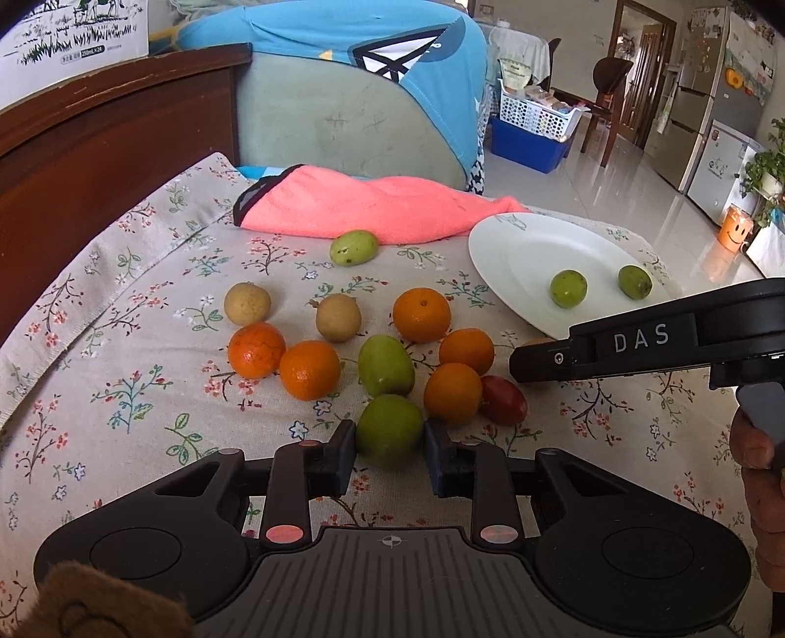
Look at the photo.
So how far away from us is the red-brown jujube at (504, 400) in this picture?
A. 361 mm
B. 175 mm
B
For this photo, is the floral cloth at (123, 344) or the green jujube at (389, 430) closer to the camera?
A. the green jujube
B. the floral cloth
A
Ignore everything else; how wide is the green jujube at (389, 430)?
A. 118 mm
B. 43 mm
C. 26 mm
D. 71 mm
C
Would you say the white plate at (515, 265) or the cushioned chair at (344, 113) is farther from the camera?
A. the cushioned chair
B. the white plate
A
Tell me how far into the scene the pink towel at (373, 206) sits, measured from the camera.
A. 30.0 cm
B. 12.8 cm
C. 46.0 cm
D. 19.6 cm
A
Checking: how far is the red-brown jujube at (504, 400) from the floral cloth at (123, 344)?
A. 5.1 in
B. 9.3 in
B
